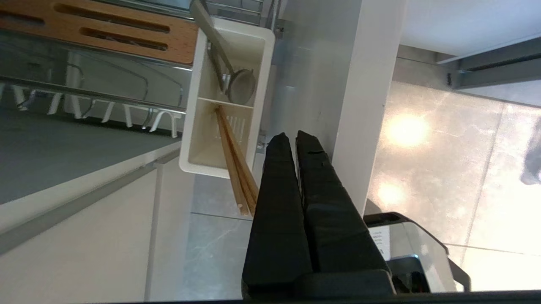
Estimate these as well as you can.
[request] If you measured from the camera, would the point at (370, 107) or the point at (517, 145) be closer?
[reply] the point at (370, 107)
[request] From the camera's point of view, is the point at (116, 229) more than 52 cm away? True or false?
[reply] false
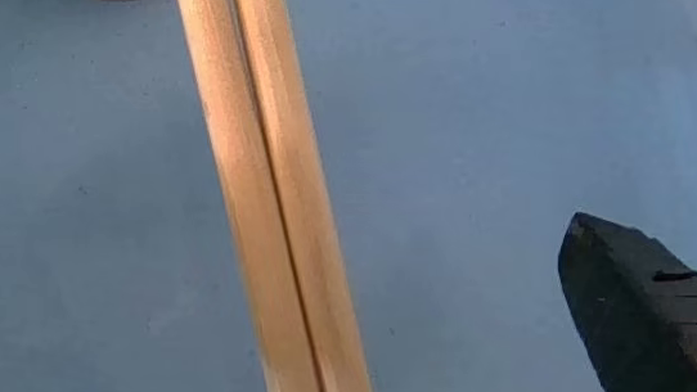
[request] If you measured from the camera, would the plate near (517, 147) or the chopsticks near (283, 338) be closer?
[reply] the chopsticks
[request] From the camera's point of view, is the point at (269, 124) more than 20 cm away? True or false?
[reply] false
